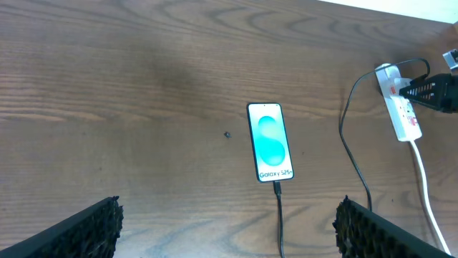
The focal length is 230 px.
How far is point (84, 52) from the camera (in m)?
0.422
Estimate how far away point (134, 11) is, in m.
0.476
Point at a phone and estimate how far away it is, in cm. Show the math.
Pixel: (269, 138)
Edge pixels: (263, 103), (276, 180)
Size in pixels = sqrt((276 - 263)^2 + (180 - 103)^2) = 78 px
Real size: about 15.8 cm
Depth = focal length * real size / size in pixels = 230 * 15.8 / 78 = 46.6 cm
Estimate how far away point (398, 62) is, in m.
0.667
